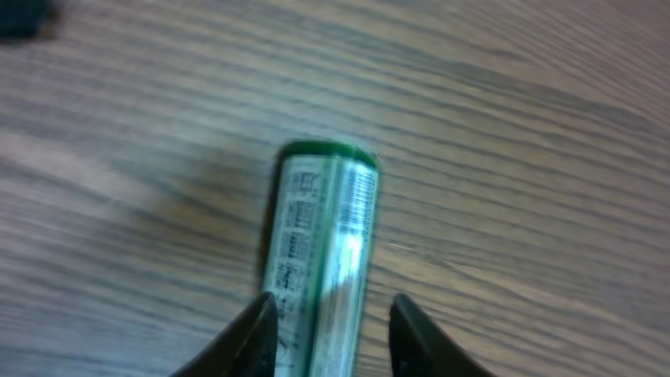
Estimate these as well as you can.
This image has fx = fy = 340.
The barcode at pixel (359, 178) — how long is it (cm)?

around 2.4 cm

